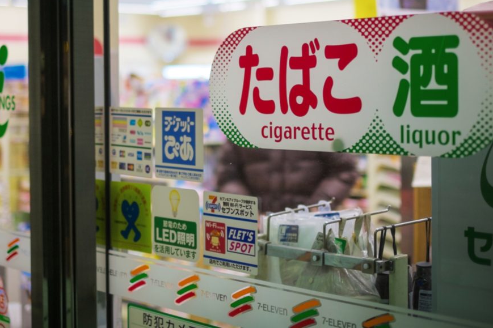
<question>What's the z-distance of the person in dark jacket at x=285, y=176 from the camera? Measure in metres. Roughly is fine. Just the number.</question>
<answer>3.0</answer>
